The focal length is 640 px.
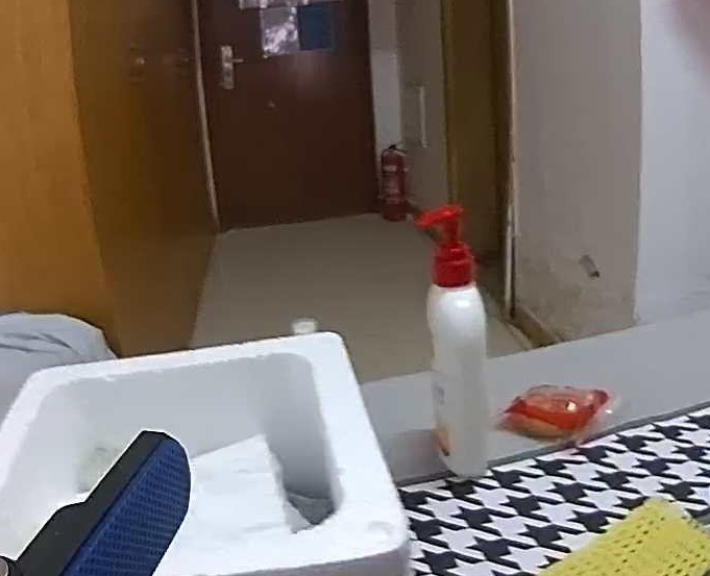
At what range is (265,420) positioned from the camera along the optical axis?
34.4cm

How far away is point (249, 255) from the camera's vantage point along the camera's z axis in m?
3.454

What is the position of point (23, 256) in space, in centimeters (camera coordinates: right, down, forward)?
(-78.3, -6.1, 136.6)

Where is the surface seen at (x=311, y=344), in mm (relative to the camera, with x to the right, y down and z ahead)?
(-23, 30, 341)

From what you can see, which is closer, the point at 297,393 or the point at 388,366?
the point at 297,393

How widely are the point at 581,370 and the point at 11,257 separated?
1.297m

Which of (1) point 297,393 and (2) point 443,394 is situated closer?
(1) point 297,393

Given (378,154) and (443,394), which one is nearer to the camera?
(443,394)

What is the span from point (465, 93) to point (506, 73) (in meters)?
0.682

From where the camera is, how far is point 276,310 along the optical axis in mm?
2751

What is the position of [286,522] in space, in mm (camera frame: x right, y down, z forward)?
(-34, 108, 284)

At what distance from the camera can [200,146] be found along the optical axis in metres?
3.621

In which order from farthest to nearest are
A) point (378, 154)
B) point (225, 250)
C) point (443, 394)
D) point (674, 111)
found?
1. point (378, 154)
2. point (225, 250)
3. point (674, 111)
4. point (443, 394)

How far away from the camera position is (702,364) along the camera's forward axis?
561mm

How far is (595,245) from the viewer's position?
167.6 centimetres

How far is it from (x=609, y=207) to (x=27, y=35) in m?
1.481

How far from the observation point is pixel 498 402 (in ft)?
1.830

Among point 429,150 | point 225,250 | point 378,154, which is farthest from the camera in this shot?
point 378,154

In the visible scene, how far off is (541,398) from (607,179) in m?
1.223

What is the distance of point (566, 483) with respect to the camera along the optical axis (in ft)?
1.443

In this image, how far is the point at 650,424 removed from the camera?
49.0cm

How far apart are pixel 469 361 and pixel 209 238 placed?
3203 millimetres

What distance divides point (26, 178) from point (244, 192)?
2.610m
